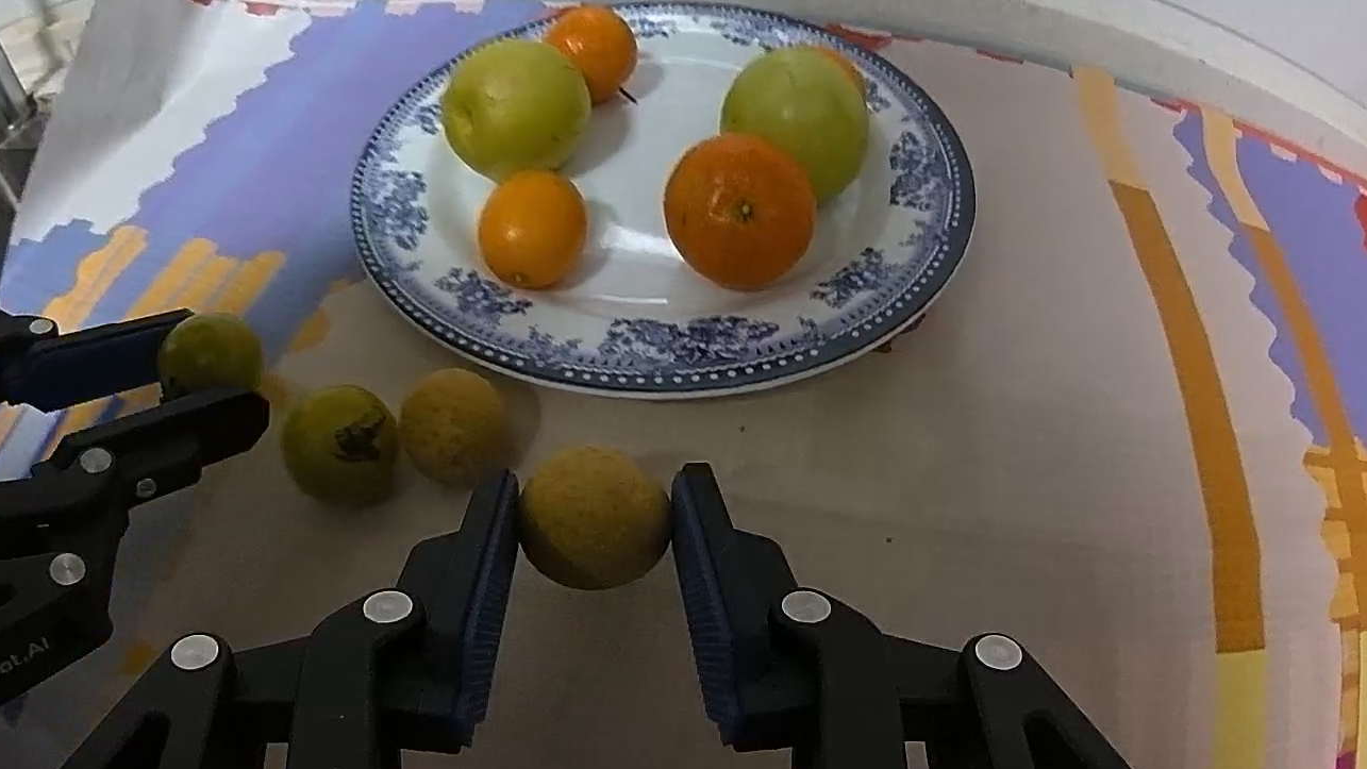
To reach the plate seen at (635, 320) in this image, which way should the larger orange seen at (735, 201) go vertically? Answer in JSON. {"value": "down"}
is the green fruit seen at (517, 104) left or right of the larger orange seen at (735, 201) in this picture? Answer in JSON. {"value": "left"}
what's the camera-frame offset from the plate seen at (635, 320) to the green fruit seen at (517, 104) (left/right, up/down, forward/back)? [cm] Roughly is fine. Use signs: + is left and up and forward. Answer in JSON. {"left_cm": 3, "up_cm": 7, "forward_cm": 2}
